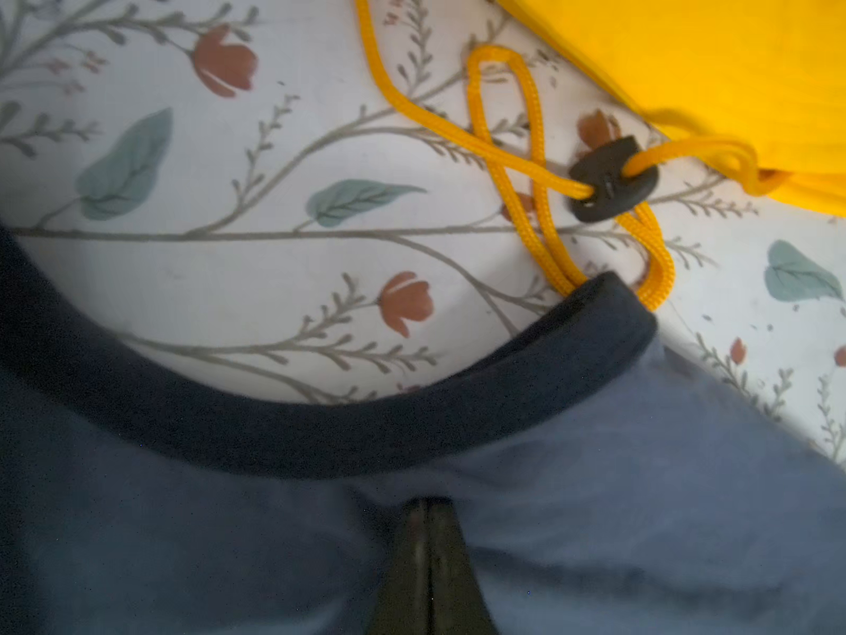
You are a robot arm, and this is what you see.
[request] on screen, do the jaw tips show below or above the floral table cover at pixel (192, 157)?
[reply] below
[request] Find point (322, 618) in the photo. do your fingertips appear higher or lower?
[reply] higher
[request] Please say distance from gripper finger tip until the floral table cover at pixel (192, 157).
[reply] roughly 10.7 centimeters
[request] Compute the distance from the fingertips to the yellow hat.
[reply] roughly 15.1 centimeters
